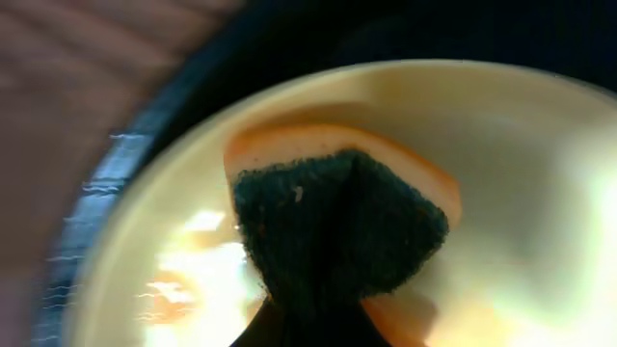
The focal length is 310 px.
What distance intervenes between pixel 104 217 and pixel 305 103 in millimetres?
77

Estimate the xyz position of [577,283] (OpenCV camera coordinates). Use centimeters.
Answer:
(8.4, 3.5, 9.8)

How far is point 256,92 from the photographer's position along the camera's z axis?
0.095 metres

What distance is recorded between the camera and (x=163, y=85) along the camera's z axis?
0.314 ft

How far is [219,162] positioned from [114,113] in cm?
3.7

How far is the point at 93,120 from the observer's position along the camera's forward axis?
0.099 m

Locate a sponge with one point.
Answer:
(336,226)

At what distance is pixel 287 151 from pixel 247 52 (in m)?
0.032

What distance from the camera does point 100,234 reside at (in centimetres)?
10.5

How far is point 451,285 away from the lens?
0.337ft

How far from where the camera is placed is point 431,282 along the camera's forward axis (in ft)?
0.335

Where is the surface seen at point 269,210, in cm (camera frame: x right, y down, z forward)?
(-1.1, 1.0, 8.7)

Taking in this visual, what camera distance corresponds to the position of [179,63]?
0.094 metres

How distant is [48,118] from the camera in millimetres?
100

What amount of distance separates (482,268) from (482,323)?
0.77 inches
